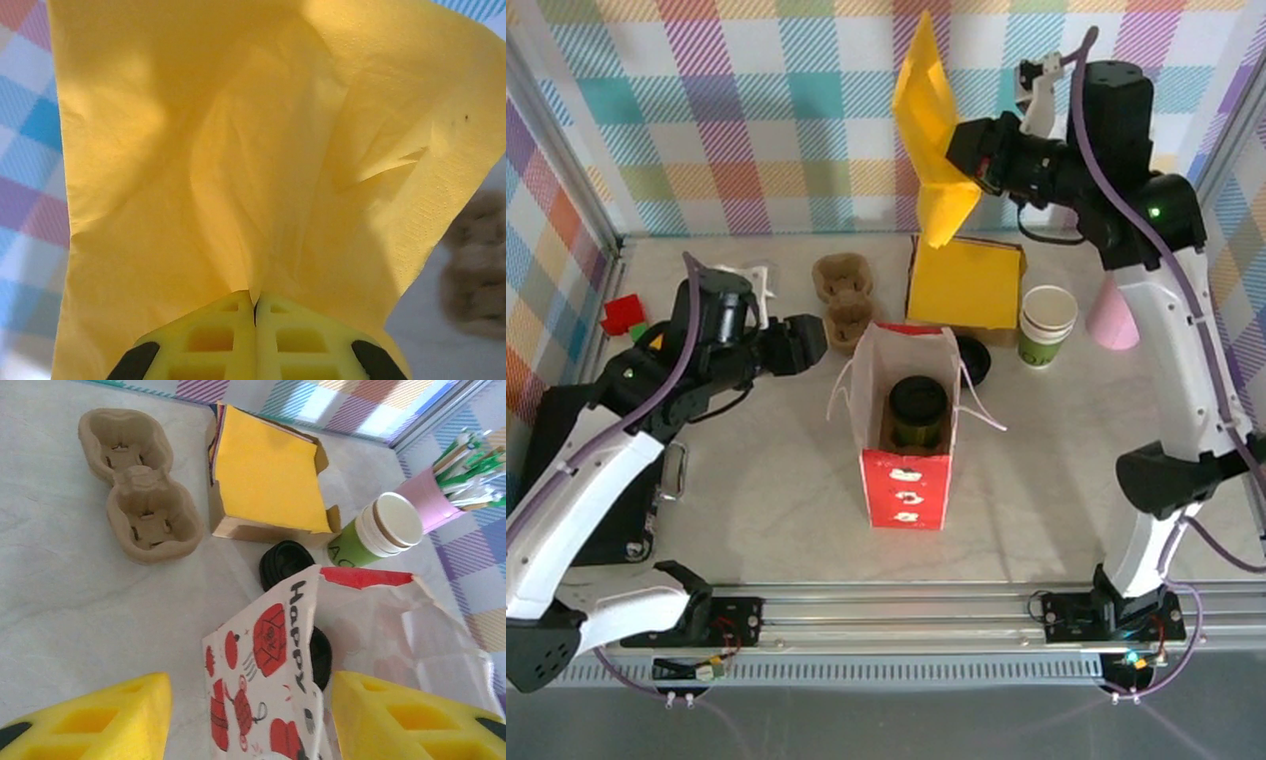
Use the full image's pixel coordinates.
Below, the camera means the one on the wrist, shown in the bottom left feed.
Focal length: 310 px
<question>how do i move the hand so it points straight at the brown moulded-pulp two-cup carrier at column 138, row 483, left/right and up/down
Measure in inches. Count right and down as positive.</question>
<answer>(-5.3, -0.1)</answer>
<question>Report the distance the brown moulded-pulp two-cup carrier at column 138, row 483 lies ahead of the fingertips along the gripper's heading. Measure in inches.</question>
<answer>12.5</answer>
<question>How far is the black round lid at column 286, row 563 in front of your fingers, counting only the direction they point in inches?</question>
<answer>14.2</answer>
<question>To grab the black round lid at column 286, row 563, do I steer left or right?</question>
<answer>right</answer>
